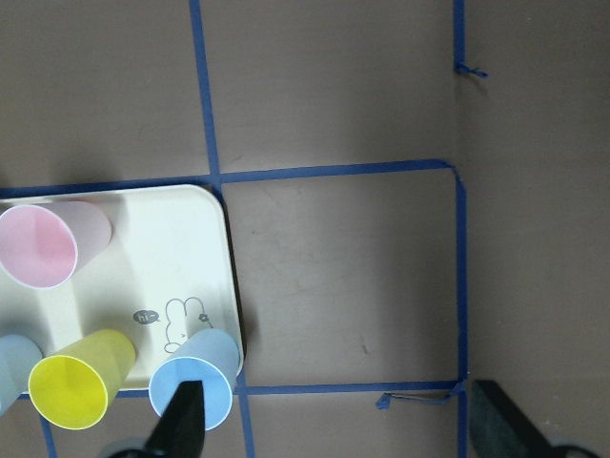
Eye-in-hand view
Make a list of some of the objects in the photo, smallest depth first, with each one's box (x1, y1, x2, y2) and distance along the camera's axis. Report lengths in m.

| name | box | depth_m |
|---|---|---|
| blue plastic cup | [149, 329, 239, 430] | 0.411 |
| pink plastic cup | [0, 201, 112, 289] | 0.430 |
| yellow plastic cup | [29, 329, 135, 430] | 0.456 |
| blue plastic cup | [0, 335, 42, 416] | 0.463 |
| white tray | [0, 185, 244, 389] | 0.470 |

